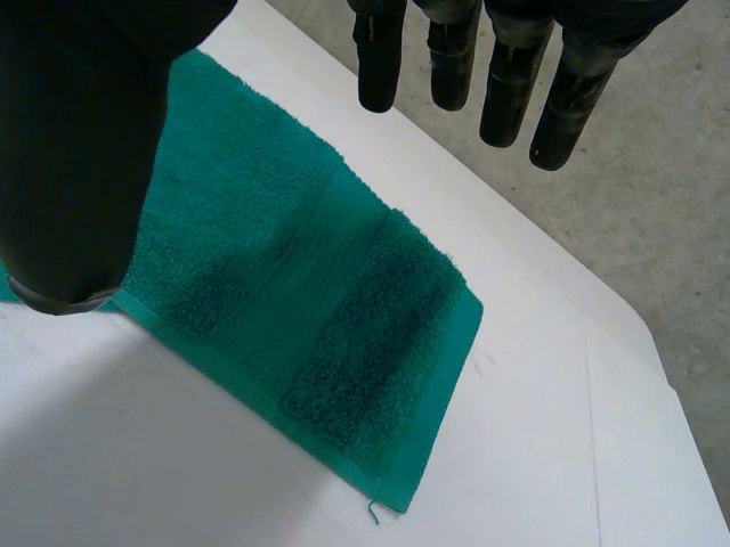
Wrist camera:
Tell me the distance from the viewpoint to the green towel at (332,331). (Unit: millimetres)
Roughly 226 mm.
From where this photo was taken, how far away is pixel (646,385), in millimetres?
Roughly 424 mm.
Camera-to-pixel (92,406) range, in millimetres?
Roughly 143 mm.
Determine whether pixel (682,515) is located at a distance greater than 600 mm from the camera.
No.
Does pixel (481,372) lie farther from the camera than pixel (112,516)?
Yes.
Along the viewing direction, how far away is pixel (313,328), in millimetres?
Roughly 220 mm.
